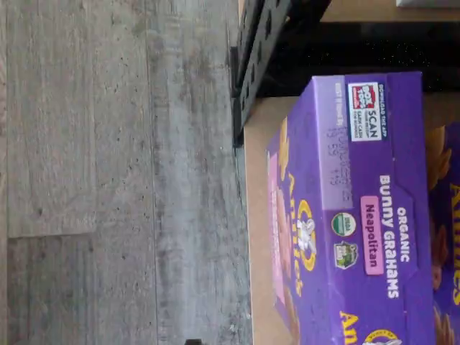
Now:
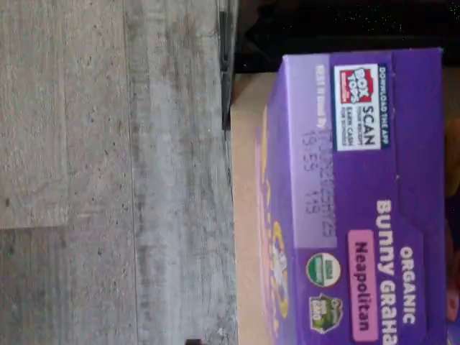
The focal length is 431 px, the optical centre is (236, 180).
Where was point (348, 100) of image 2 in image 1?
[358, 107]
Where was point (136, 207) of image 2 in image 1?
[156, 216]
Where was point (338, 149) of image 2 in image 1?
[352, 140]
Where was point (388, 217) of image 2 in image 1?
[388, 187]
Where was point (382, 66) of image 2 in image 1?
[380, 84]
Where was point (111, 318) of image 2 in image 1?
[133, 316]
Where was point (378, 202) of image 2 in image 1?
[380, 176]
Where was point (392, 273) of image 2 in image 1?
[392, 226]
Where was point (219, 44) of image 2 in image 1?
[230, 75]
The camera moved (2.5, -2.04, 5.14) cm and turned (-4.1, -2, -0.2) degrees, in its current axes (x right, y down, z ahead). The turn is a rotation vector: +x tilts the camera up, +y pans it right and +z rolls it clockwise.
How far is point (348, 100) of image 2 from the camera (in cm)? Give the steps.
Match in image 1: (358, 107)
Lens distortion: small
Corrected for the turn = (358, 107) rotated by (4.1, 2, 0.2) degrees = (377, 74)
Disparity in x = 377 - 348 = 29 px
Pixels from centre = 377 - 236 = 141 px
Depth = (focal length · move right - pixels from centre · move ahead) / disparity = (431 · 2.5 - 141 · 5.14) / 29 = (1077.5 - 724.74) / 29 = 352.76 / 29 = 12.2 cm
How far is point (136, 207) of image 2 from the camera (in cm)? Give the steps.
Match in image 1: (156, 216)
Lens distortion: small
Corrected for the turn = (156, 216) rotated by (4.1, 2, 0.2) degrees = (172, 185)
Disparity in x = 172 - 136 = 36 px
Pixels from centre = 172 - 236 = -64 px
Depth = (focal length · move right - pixels from centre · move ahead) / disparity = (431 · 2.5 - (-64) · 5.14) / 36 = (1077.5 - (-328.96)) / 36 = 1406.46 / 36 = 39.1 cm
